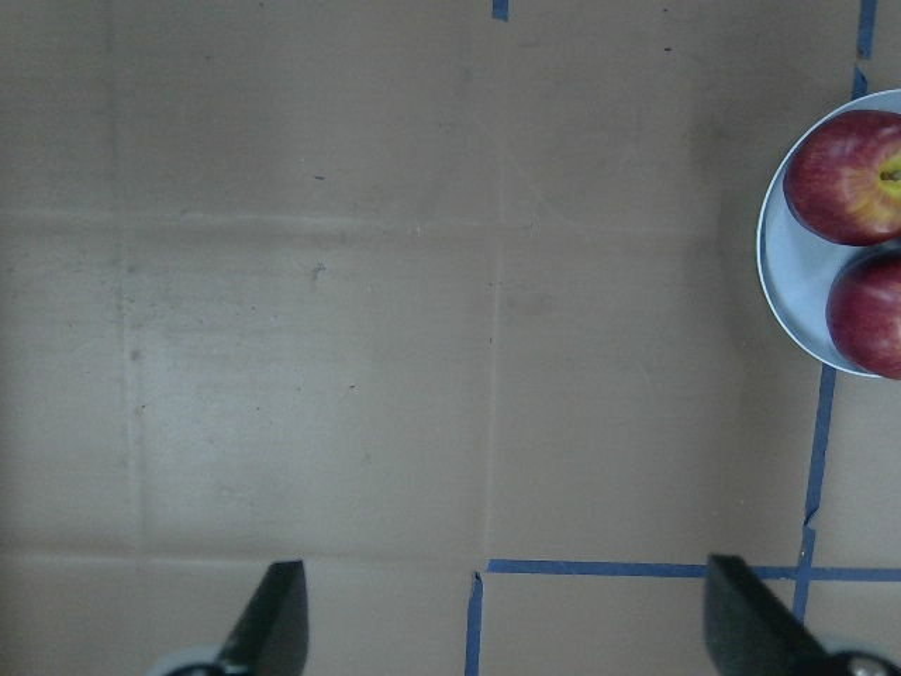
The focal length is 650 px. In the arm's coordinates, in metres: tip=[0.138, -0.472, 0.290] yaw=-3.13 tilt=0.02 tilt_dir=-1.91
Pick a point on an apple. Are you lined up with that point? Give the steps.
Apple: pixel (842, 175)
Going straight down, the gripper lands at: (471, 390)
Offset right in the picture ≈ 0.204 m
Offset up in the picture ≈ 0.127 m
Picture right, in the arm's axes = (cos(yaw), sin(yaw)) = (cos(-3.13), sin(-3.13)) = (-1.000, -0.012)
Picture up, in the arm's axes = (-sin(yaw), cos(yaw)) = (0.012, -1.000)
Move = offset right * picture right + offset up * picture up = 0.204 * (-1.000, -0.012) + 0.127 * (0.012, -1.000) = (-0.202, -0.129) m
Target = tip + move = (0.138, -0.472) + (-0.202, -0.129) = (-0.064, -0.601) m
Distance to move = sqrt((-0.202)^2 + (-0.129)^2) = 0.240 m
Lined up (within 0.02 m)? 0.240 >= 0.02, so no
